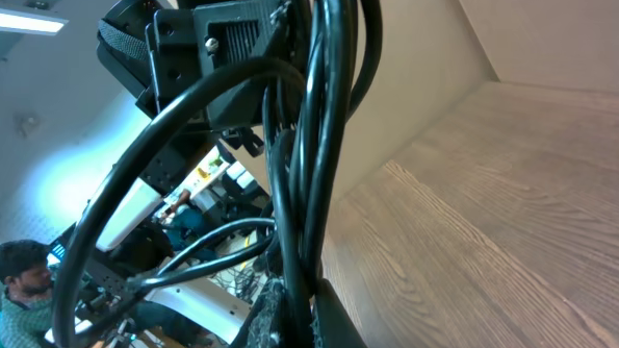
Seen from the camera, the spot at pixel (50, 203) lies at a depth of 363.8 cm.
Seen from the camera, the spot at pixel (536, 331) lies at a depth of 43.9 cm.
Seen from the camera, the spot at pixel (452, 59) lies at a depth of 100.0 cm.
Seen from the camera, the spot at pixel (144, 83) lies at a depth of 26.6 cm.
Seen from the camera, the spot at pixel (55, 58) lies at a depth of 328.4 cm.
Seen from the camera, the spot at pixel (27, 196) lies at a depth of 359.4 cm.
